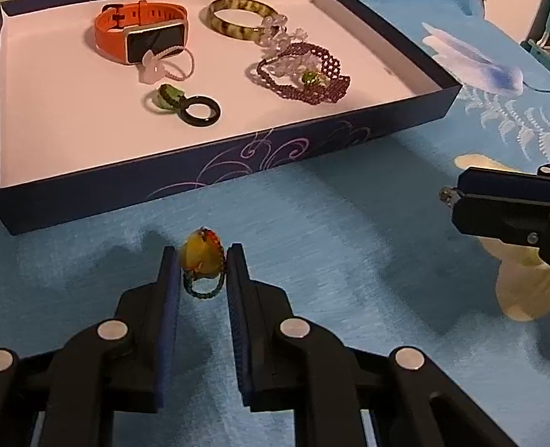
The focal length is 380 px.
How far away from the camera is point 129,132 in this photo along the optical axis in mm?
180

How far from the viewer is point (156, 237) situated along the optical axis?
15.4 centimetres

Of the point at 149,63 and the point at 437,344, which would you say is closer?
the point at 437,344

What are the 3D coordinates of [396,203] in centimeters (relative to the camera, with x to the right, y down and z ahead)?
(6.7, -0.9, 20.0)

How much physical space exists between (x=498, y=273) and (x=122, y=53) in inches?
10.27

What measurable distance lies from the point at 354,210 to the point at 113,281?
4.69 inches

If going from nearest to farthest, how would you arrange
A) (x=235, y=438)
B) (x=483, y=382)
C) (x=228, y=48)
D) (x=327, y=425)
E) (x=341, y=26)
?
1. (x=327, y=425)
2. (x=235, y=438)
3. (x=483, y=382)
4. (x=228, y=48)
5. (x=341, y=26)

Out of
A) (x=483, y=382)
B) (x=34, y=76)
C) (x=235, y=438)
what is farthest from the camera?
(x=34, y=76)

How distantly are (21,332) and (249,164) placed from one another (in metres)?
0.124

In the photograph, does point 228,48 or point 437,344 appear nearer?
point 437,344

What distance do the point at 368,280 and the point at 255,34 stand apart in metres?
0.193

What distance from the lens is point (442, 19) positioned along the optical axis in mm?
413

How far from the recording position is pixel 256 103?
0.713 feet

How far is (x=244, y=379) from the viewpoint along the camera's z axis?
77 mm

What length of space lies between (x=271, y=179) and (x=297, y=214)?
2.3cm

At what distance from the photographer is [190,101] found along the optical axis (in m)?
0.198

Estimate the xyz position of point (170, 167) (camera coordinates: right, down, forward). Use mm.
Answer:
(-43, -23, 149)

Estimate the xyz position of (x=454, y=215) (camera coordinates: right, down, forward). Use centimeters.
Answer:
(8.0, -0.1, 15.6)

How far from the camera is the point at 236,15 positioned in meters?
0.277

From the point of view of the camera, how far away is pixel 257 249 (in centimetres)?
16.4

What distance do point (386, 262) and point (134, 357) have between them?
13.1 centimetres

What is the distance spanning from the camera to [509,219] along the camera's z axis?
0.137 m

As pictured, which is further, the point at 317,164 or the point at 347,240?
the point at 317,164
